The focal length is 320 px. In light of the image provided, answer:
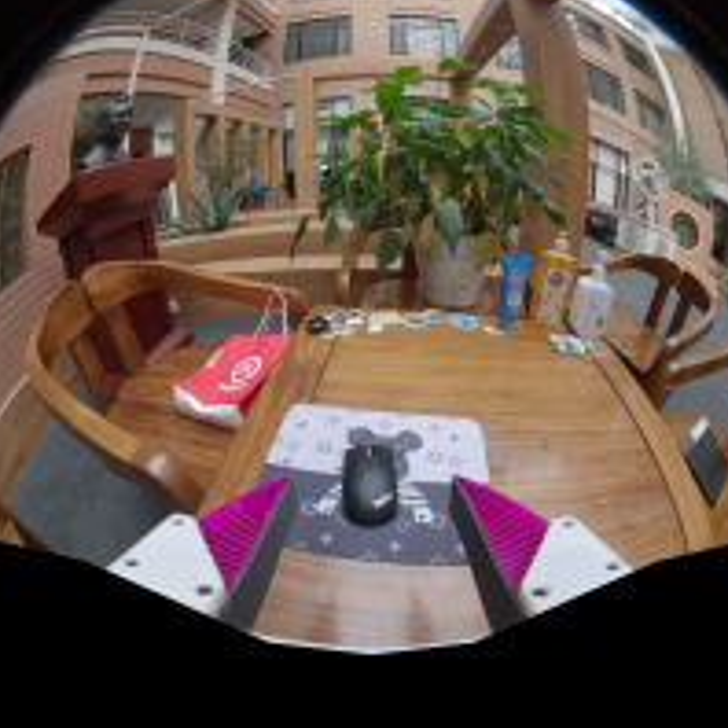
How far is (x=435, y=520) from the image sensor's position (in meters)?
0.287

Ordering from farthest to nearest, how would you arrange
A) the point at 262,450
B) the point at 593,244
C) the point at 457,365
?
1. the point at 593,244
2. the point at 457,365
3. the point at 262,450

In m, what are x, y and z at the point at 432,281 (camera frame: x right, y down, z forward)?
(0.231, -0.282, 1.055)

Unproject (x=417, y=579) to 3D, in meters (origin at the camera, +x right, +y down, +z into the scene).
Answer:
(0.046, 0.192, 0.238)

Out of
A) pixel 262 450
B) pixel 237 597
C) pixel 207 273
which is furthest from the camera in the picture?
pixel 207 273

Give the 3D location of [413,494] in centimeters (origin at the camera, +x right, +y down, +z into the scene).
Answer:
(5.1, 13.7, 31.5)

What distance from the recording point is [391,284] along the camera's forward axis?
4.325 ft

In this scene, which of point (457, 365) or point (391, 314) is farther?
point (391, 314)

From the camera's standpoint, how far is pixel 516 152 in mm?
829

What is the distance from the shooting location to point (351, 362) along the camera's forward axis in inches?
20.85

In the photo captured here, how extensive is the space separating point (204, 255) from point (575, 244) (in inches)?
98.57

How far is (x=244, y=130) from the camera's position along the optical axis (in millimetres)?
5123

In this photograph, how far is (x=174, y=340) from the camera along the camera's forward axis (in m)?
1.514

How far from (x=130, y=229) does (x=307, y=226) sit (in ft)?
3.013

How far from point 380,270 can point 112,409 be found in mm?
901

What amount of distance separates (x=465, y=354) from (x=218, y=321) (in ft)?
6.212

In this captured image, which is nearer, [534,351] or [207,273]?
[534,351]

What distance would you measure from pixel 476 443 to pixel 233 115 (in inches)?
281.91

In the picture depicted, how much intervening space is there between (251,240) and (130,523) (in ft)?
6.242

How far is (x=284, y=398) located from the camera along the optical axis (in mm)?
450

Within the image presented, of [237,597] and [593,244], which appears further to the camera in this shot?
[593,244]

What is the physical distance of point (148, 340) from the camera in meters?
1.398

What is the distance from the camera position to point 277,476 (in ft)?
1.101
